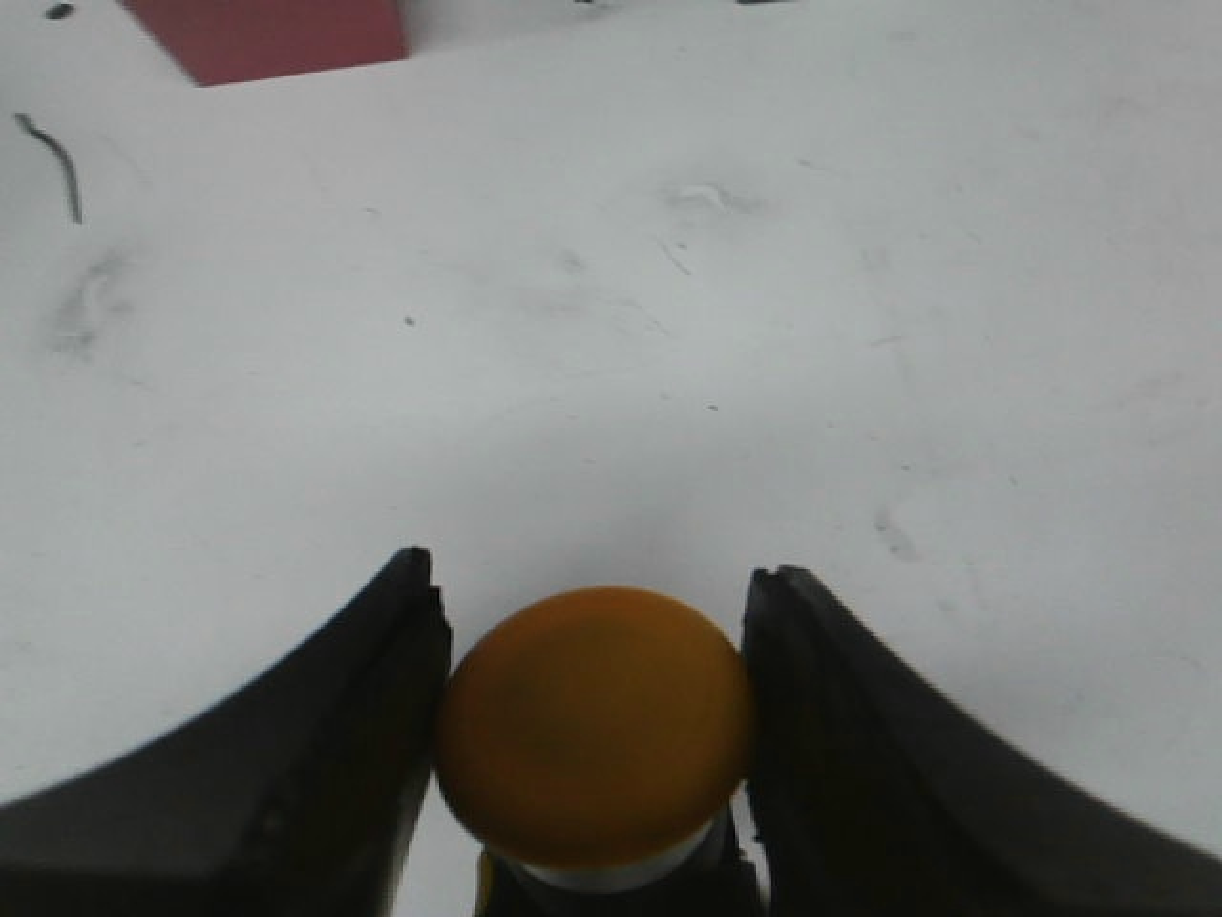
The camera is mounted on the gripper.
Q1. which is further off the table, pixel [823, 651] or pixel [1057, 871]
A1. It's pixel [1057, 871].

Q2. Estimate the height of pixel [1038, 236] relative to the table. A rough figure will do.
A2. It's 0 centimetres up.

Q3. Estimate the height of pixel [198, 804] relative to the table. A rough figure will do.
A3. Its height is 19 centimetres.

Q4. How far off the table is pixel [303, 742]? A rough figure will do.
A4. Its height is 18 centimetres.

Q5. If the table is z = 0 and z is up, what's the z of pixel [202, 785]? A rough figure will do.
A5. Its height is 18 centimetres.

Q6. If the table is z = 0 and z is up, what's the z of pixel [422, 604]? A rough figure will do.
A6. It's 15 centimetres up.

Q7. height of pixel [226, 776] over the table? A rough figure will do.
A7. It's 18 centimetres up.

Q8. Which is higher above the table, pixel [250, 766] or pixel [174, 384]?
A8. Pixel [250, 766] is higher.

